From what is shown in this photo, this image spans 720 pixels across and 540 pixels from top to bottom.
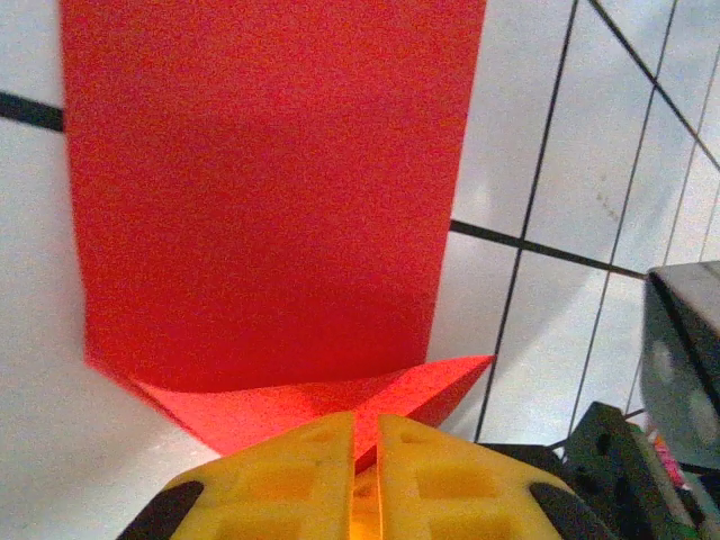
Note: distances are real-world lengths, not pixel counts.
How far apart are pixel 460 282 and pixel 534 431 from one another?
11.3cm

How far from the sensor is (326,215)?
0.363ft

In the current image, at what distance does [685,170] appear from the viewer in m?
0.298

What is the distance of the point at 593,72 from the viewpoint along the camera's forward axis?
7.37 inches

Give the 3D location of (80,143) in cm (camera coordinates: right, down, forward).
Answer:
(-4.7, -2.2, 7.4)

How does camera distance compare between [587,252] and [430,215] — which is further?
[587,252]

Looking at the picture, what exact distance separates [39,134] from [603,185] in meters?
0.225

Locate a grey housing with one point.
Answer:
(681, 350)

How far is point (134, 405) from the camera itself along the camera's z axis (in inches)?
3.50

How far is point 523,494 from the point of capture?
2.41 inches

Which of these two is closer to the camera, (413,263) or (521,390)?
(413,263)

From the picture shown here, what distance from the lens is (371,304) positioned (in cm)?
12.7

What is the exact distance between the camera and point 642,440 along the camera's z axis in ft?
0.441

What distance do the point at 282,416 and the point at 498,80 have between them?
0.406 ft

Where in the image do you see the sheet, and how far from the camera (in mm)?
(271,191), 99 mm

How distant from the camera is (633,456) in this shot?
0.126 meters

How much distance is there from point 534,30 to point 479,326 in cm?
10.7

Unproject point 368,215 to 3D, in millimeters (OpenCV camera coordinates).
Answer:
(3, -15, 119)

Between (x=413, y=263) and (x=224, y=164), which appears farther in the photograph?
(x=413, y=263)
